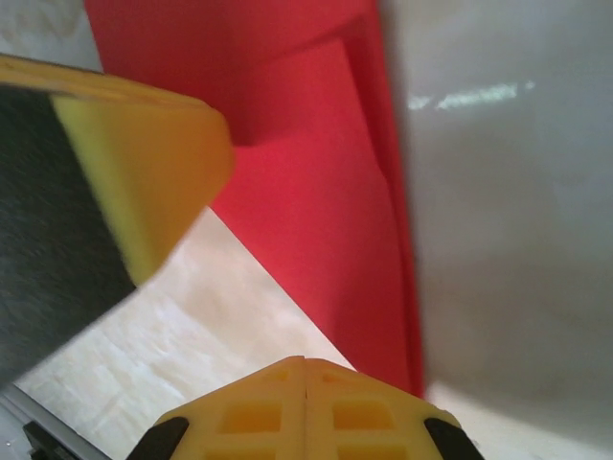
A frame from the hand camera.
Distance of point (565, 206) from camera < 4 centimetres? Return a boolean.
false
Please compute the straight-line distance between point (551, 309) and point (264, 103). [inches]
I'd say 2.9 inches.
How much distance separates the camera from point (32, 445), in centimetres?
It's 38.0 centimetres away.
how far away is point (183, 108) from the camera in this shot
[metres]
Its depth is about 0.076 metres.
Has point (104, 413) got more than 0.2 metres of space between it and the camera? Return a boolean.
true
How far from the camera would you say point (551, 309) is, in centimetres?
Around 7.1 centimetres.
